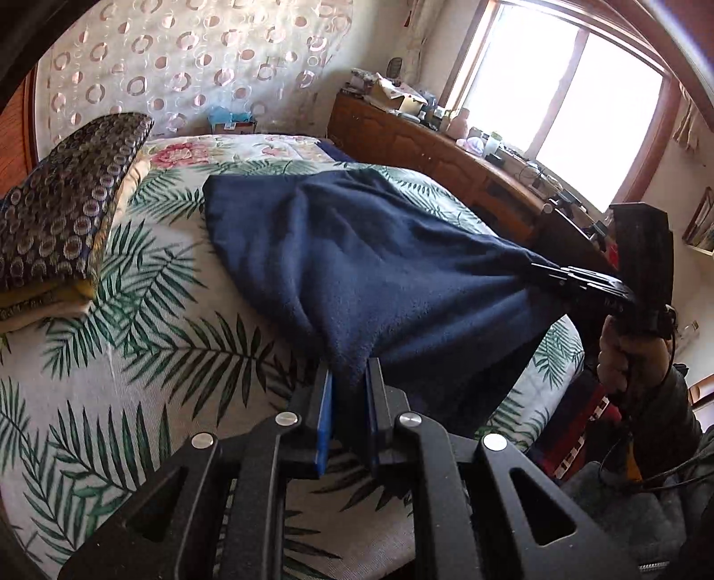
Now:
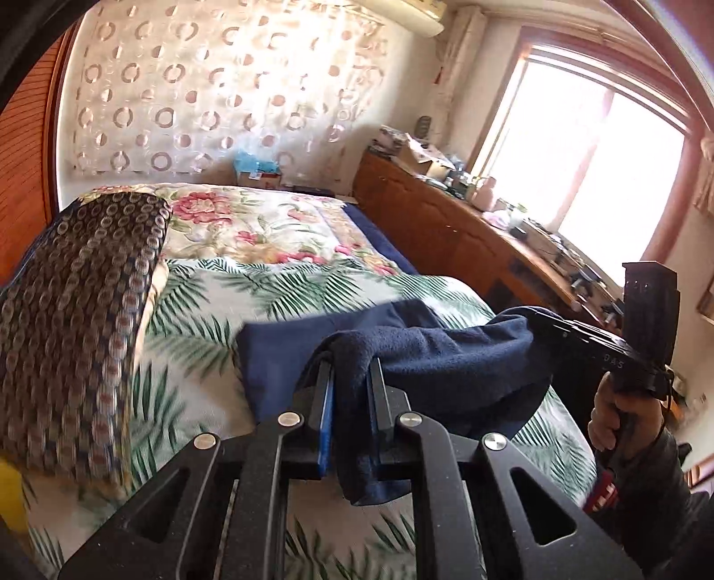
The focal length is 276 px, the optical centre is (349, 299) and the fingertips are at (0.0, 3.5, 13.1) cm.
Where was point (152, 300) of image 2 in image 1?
[134, 179]
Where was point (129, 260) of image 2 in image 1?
[115, 147]
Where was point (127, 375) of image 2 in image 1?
[105, 213]
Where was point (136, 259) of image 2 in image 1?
[121, 147]
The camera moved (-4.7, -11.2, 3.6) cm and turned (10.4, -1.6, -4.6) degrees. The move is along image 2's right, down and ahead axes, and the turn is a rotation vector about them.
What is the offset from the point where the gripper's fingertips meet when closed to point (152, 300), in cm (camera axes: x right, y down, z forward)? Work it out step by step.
In image 1: (134, 179)
Lens distortion: too large to triangulate
Depth ≈ 22.0 cm
Right of the camera ≈ -19.4 cm
Down from the camera ≈ 0.0 cm
From the fingertips = (right, down, depth) − fingertips = (-19.4, 0.0, 22.0) − (0.0, 3.5, 13.1) = (-19.4, -3.5, 8.9) cm
Between the fingers? no
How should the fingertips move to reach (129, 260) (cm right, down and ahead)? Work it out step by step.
In image 1: (115, 147)
Lens distortion: too large to triangulate
Depth ≈ 17.3 cm
Right of the camera ≈ -18.3 cm
Down from the camera ≈ -3.3 cm
From the fingertips = (right, down, depth) − fingertips = (-18.3, -3.3, 17.3) − (0.0, 3.5, 13.1) = (-18.3, -6.8, 4.2) cm
Between the fingers? no
